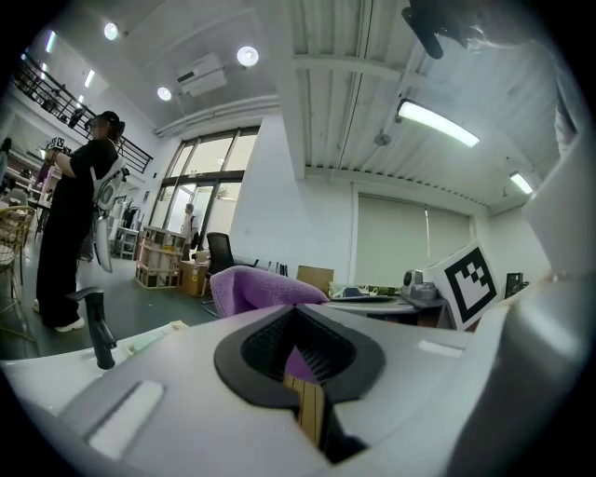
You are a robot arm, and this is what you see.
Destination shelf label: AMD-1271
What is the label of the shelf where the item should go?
The item should go to the shelf labelled AMD-1271.

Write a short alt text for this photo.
A wide-angle view of a bright workshop-like room, with a person standing on the left and purple fabric near the gripper.

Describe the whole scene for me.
This is a fisheye view of a high-ceilinged indoor space with white walls, bright ceiling lights and tall windows. A person stands on the left, with another figure farther back near the windows, and there are boxes and an office chair around the room. In front are a pale surface with a dark gripper part, some purple fabric, and a black-and-white square marker on the right.

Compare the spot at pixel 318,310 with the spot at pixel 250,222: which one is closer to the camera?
the spot at pixel 318,310

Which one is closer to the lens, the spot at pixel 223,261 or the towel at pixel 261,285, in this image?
the towel at pixel 261,285

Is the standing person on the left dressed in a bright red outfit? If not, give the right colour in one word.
Black

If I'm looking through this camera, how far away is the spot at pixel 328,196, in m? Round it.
approx. 2.6 m

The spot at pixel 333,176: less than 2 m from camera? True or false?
false

